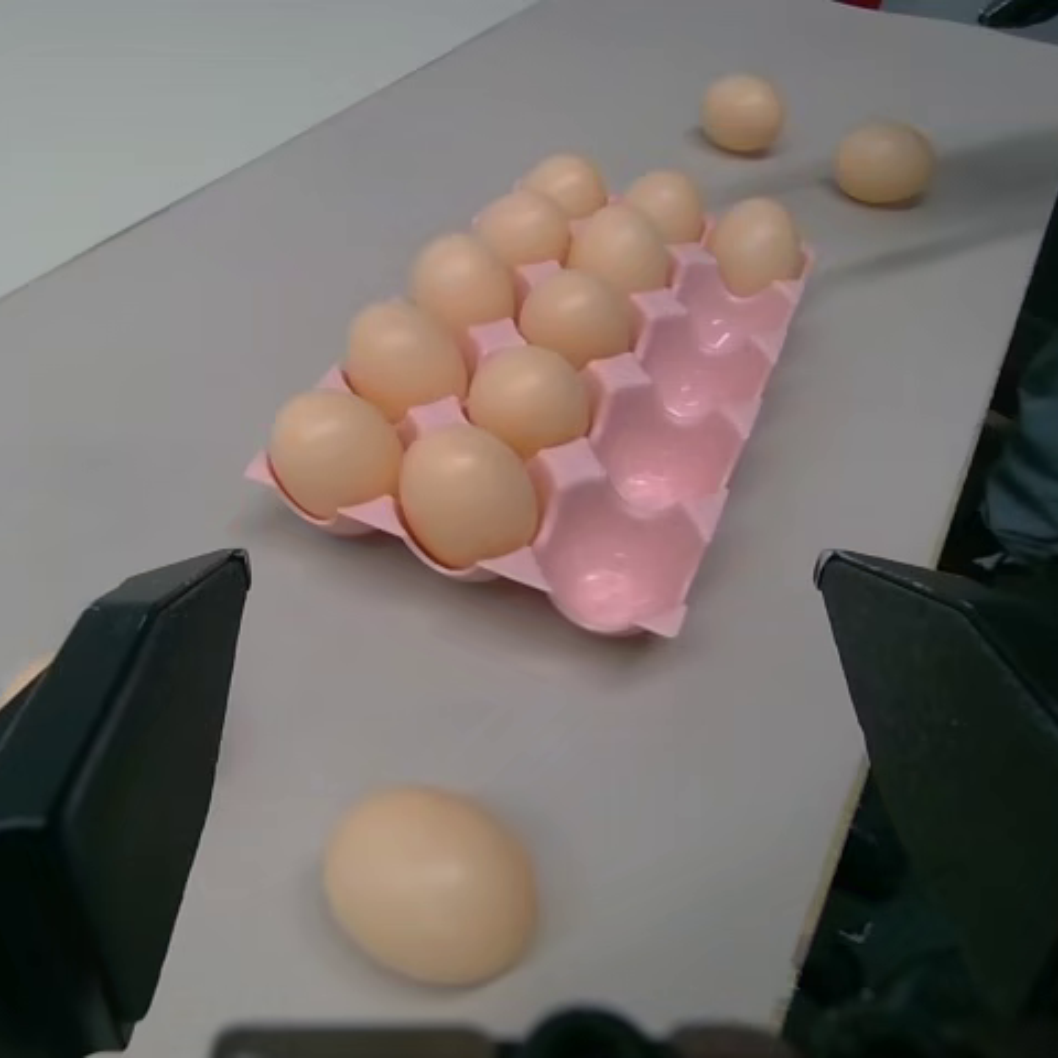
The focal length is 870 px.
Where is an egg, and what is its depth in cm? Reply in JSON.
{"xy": [430, 880], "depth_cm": 17.3}
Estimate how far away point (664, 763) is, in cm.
21.8
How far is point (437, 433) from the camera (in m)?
0.245
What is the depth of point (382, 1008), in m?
0.179
